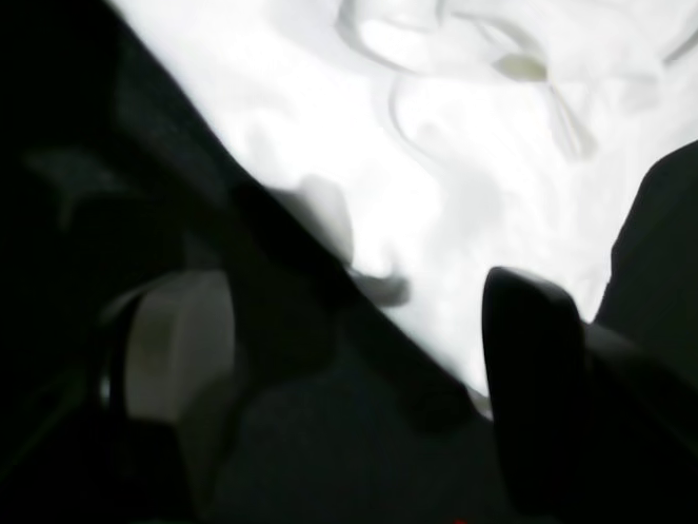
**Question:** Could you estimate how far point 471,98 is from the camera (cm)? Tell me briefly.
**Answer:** Around 20.8 centimeters.

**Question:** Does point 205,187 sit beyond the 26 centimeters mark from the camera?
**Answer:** no

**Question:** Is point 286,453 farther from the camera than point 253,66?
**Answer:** yes

